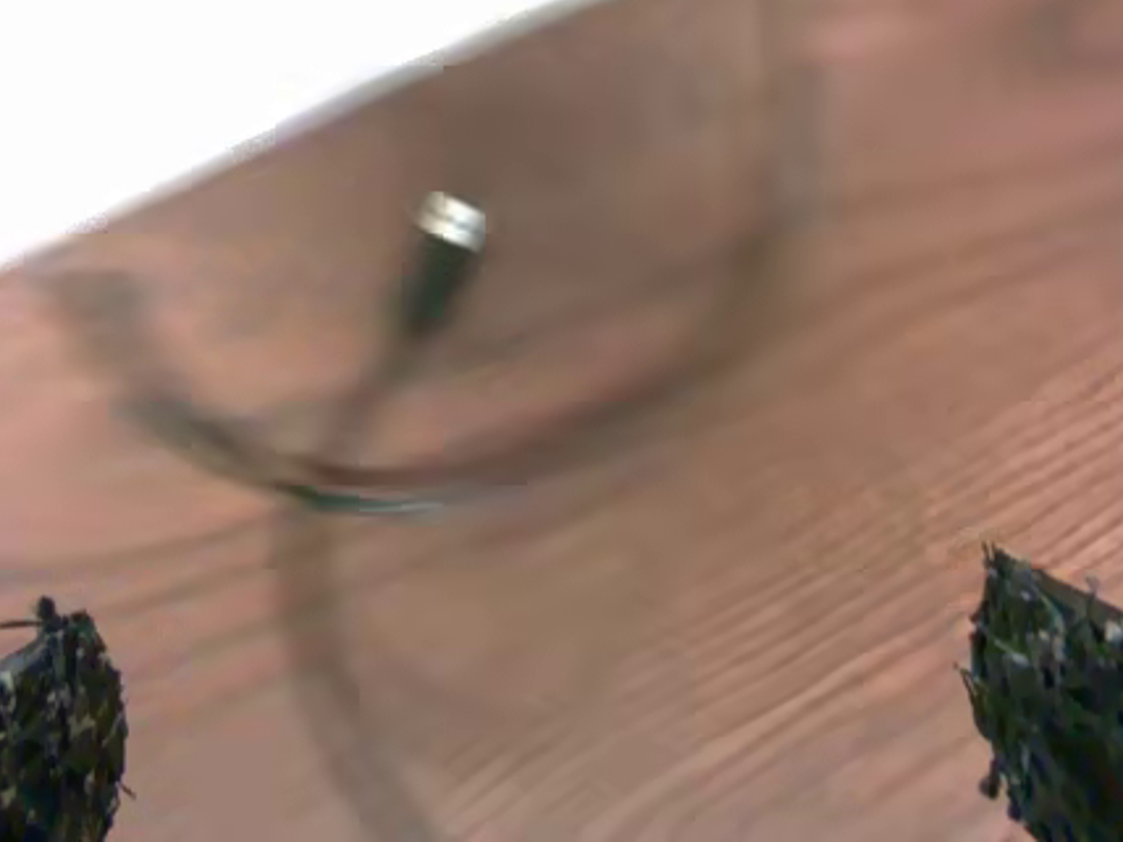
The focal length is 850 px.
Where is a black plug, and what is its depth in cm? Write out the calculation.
Position in the image: (449, 221)
Endpoints: (428, 333), (457, 200)
Size in pixels = sqrt((457 - 428)**2 + (333 - 200)**2) = 136 px
Physical size ~ 3.9 cm
Depth = focal length * physical size / size in pixels = 850 * 3.9 / 136 = 24.4 cm
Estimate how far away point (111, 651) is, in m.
0.207
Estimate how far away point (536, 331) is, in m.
0.230
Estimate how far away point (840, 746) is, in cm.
20.4
